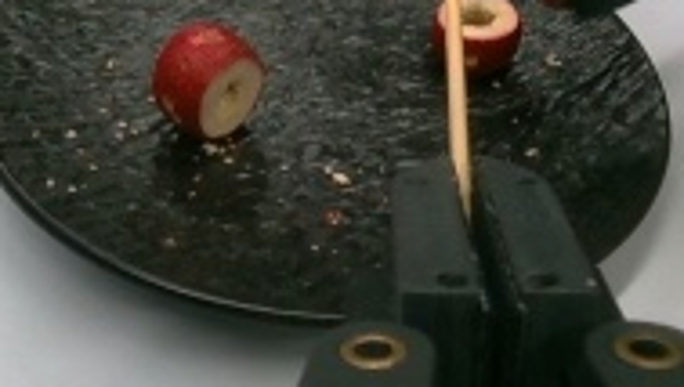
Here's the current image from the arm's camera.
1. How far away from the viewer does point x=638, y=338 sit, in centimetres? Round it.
7
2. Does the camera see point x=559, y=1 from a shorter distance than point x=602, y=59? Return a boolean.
true
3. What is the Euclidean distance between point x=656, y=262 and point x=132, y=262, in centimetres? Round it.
15
